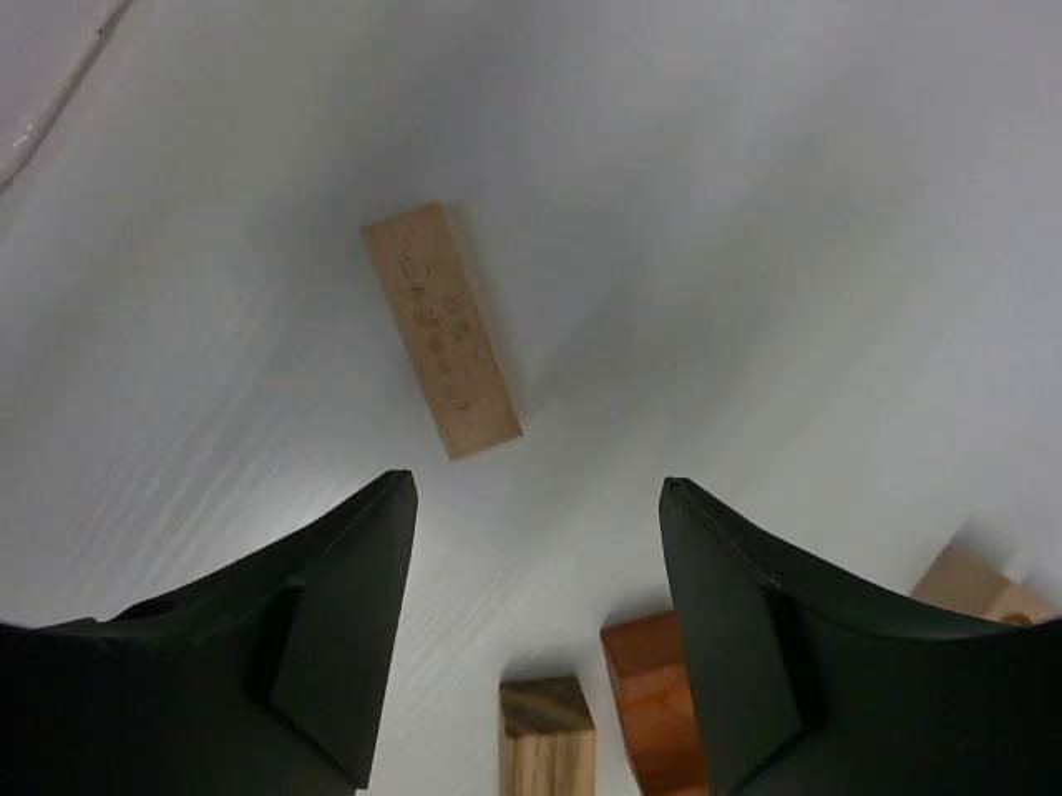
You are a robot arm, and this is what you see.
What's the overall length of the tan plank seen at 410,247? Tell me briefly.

Roughly 73 mm at its longest.

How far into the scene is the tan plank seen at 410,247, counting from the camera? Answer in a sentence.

It's 188 mm away.

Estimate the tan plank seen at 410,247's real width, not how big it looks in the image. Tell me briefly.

Maybe 24 mm.

